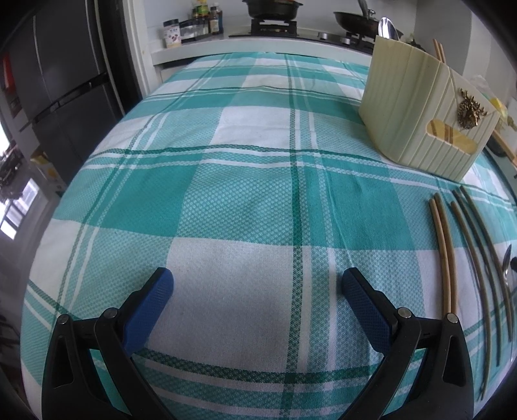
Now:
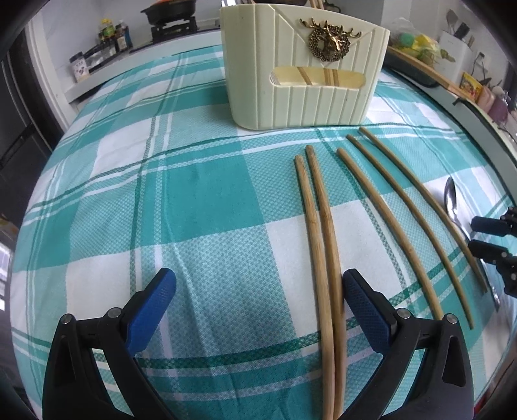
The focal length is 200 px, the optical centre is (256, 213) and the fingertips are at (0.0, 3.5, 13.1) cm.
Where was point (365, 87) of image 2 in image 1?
[474, 154]
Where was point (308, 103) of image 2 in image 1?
[438, 154]
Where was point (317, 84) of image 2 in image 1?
[450, 142]
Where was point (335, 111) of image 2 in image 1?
[450, 167]
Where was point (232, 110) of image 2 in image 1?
[375, 136]
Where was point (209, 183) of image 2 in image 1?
[371, 200]
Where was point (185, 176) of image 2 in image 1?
[348, 185]
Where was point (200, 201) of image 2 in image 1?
[367, 215]
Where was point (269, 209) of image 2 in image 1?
[417, 238]
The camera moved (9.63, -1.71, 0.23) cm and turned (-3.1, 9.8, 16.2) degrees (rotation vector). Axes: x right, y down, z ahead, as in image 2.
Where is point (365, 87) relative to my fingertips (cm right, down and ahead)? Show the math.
Same point in image 1: (474, 154)
Lens distortion: too large to triangulate
Depth ≈ 14.9 cm
Right of the camera ≈ 10.9 cm
Down from the camera ≈ -12.8 cm
Offset = (right, down, depth) - fingertips = (10.9, -12.8, 14.9) - (0.0, 3.5, 13.1) = (10.9, -16.3, 1.8) cm
Between the fingers? no
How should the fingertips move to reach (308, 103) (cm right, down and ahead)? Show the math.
Same point in image 1: (438, 154)
Lens distortion: too large to triangulate
Depth ≈ 16.3 cm
Right of the camera ≈ 4.8 cm
Down from the camera ≈ -10.4 cm
Offset = (right, down, depth) - fingertips = (4.8, -10.4, 16.3) - (0.0, 3.5, 13.1) = (4.8, -13.9, 3.2) cm
Between the fingers? no
